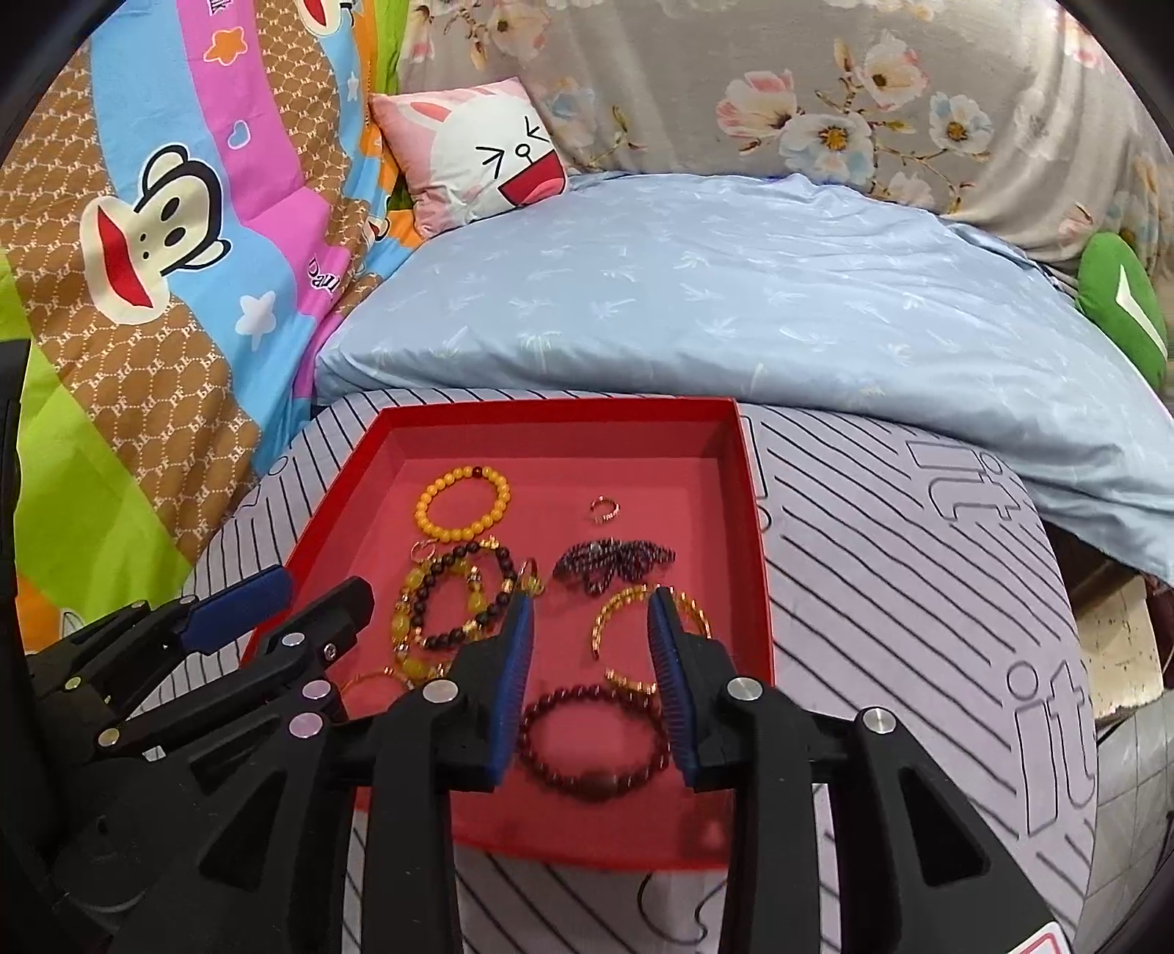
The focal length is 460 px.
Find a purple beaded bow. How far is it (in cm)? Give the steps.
Pixel: (596, 561)
Opposite edges: (558, 578), (660, 546)
Size in pixels = √((660 - 558)² + (578 - 546)²) = 107 px
Actual size ≈ 5.8 cm
Distance from the camera = focal length · actual size / size in pixels = 460 · 5.8 / 107 = 24.9 cm
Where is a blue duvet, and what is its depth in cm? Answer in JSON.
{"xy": [797, 293], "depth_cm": 39.8}
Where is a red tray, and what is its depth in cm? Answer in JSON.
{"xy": [670, 459], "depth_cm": 29.9}
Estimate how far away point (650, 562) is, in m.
0.235
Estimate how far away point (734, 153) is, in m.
0.772
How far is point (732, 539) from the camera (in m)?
0.244
